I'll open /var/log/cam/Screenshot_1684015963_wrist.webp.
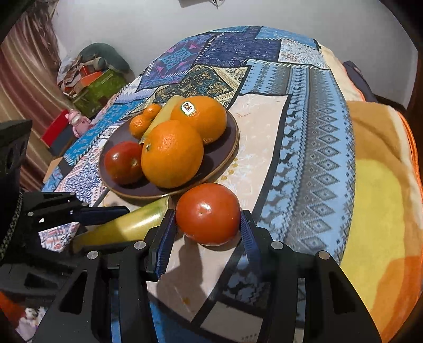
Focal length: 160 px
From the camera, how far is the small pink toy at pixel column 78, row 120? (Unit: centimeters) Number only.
71.2
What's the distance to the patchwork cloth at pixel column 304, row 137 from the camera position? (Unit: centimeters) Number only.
14.5
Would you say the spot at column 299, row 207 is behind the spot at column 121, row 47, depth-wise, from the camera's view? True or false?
False.
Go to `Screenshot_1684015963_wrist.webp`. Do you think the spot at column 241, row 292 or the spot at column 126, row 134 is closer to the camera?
spot at column 241, row 292
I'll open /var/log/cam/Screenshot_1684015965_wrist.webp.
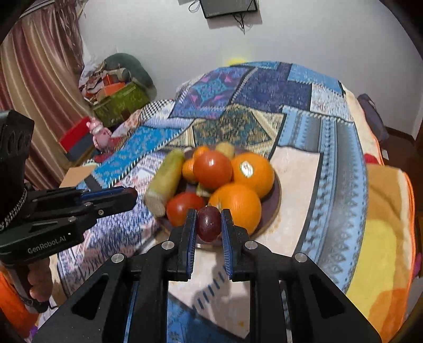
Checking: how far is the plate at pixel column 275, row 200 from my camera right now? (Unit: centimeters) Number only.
20.5
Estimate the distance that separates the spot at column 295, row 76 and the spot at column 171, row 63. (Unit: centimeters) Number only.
122.3
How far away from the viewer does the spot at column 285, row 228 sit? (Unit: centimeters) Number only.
17.9
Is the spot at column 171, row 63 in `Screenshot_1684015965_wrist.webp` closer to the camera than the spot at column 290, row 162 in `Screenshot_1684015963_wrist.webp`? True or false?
False.
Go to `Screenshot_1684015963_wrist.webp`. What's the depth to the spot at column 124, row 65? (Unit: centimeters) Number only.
114.1
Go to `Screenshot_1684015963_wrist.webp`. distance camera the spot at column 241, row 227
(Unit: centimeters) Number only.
10.4
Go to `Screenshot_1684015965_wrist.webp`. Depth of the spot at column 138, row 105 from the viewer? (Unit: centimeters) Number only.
141.5
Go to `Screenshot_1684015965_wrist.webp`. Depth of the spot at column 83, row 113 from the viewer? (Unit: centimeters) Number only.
123.9
